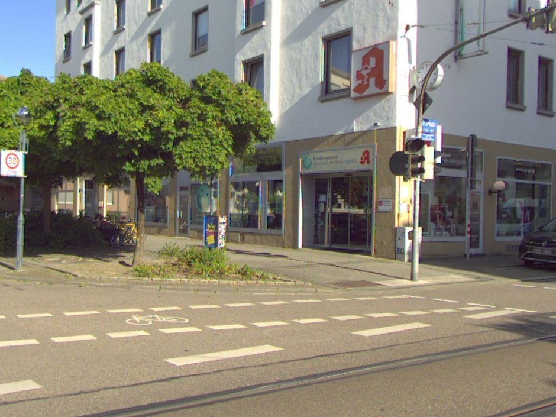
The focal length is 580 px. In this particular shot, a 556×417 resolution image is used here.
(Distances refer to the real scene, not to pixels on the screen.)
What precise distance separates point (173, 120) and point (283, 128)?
386 inches

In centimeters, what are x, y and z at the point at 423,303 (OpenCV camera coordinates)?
(242, 156, 1056)

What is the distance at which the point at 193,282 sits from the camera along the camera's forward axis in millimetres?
11671

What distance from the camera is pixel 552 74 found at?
82.9 ft

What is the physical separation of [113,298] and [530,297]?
24.7ft

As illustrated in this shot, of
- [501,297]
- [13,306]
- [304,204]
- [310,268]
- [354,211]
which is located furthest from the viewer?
[354,211]

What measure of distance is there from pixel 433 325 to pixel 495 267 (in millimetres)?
9896

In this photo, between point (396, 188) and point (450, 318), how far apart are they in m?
10.1

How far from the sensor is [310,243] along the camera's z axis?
21.7m

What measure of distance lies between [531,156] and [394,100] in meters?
8.15

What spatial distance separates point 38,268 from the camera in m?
12.8

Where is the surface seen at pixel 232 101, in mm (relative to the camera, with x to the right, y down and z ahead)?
(-1169, -2591, 14729)

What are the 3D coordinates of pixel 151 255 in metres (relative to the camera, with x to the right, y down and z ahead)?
(-3.55, 1.27, 15.93)

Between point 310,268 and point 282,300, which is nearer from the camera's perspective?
point 282,300

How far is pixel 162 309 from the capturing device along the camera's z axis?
8703 mm

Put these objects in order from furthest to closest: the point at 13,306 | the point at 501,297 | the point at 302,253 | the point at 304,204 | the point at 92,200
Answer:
the point at 92,200, the point at 304,204, the point at 302,253, the point at 501,297, the point at 13,306

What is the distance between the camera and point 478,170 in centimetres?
2191

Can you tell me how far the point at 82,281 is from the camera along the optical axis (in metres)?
11.6

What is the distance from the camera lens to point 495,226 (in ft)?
76.9

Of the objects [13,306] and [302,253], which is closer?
[13,306]

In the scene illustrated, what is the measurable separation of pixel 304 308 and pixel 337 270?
5.35 meters

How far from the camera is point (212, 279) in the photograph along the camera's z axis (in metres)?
12.1

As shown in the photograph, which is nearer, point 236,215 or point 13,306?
point 13,306
